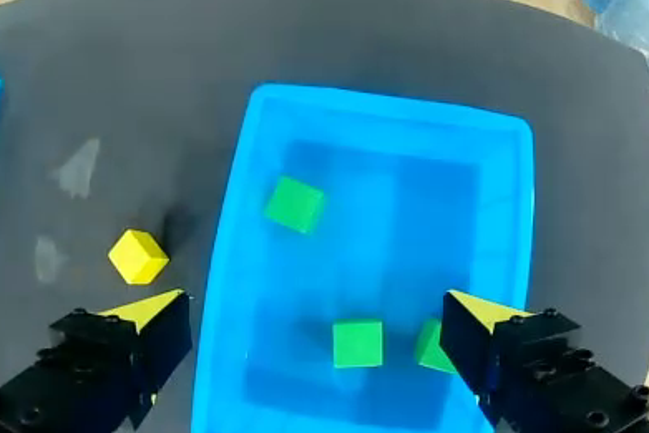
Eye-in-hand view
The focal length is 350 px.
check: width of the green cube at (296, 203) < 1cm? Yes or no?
no
